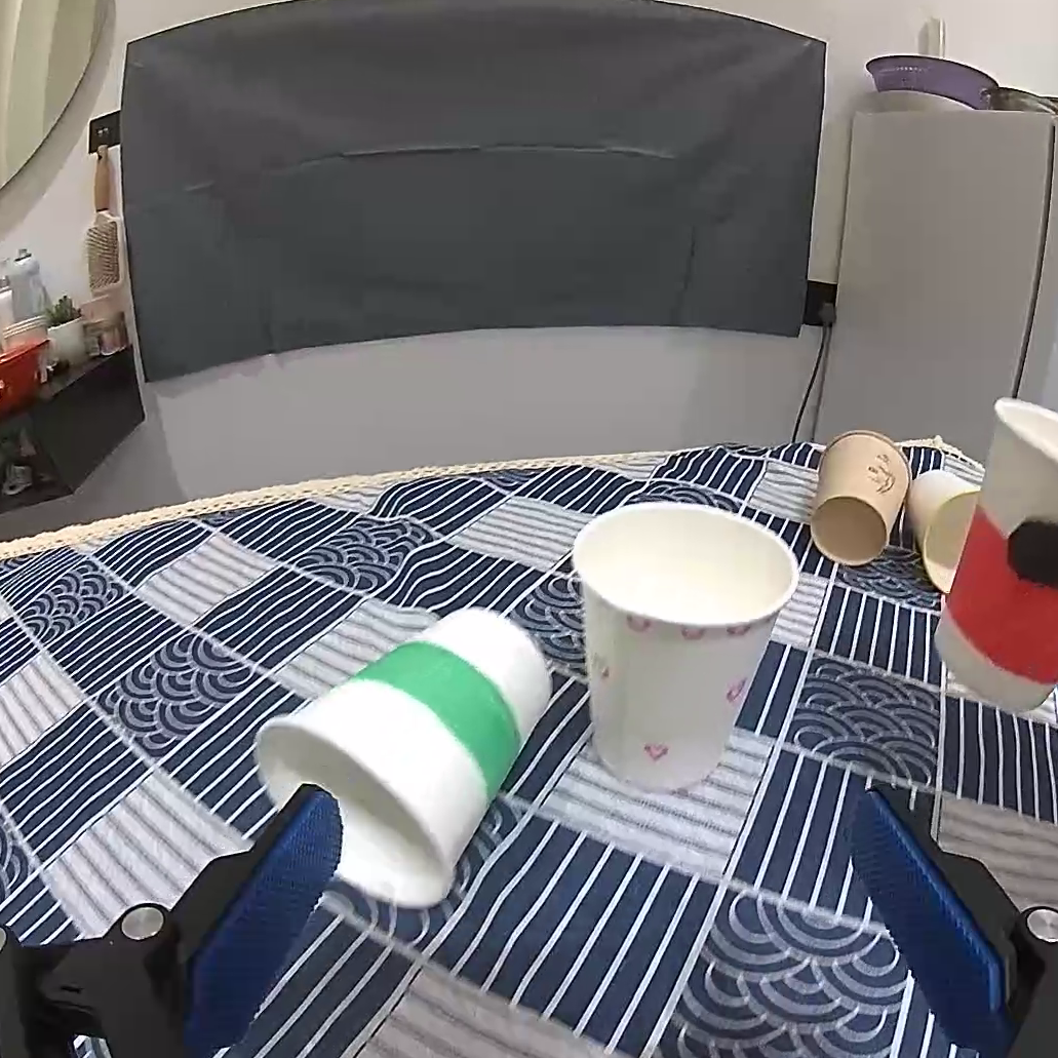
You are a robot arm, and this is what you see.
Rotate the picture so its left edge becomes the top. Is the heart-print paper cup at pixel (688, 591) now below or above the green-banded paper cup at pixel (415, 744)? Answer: Below
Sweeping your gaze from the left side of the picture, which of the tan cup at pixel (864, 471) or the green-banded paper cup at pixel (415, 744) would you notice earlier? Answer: The green-banded paper cup
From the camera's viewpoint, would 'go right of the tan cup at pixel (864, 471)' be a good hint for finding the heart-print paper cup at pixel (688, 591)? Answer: No
